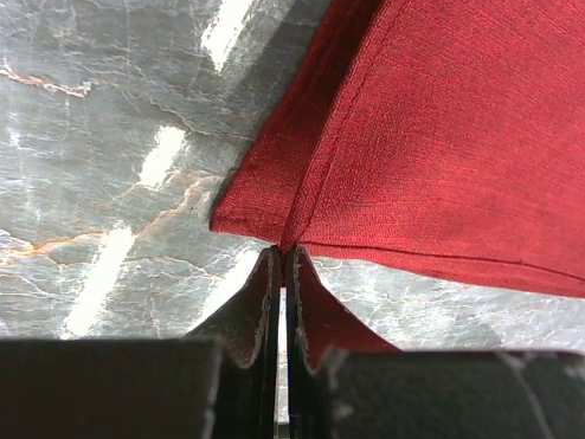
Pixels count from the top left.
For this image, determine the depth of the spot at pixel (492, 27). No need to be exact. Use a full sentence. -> The image puts the spot at pixel (492, 27) at a depth of 7 inches.
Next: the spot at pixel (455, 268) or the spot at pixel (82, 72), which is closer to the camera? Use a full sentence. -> In the comparison between the spot at pixel (455, 268) and the spot at pixel (82, 72), the closer to the camera is the spot at pixel (82, 72).
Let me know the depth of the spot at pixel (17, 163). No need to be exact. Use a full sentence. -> The camera's distance to the spot at pixel (17, 163) comes out to 6 inches.
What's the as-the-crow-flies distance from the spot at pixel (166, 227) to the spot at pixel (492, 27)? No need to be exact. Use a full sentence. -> The vector from the spot at pixel (166, 227) to the spot at pixel (492, 27) has a length of 6 inches.
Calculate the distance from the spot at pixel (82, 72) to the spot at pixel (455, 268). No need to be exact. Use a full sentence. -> The distance of the spot at pixel (82, 72) from the spot at pixel (455, 268) is about 8 inches.
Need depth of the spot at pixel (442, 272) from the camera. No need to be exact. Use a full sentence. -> By my estimate, the spot at pixel (442, 272) is 10 inches from the camera.
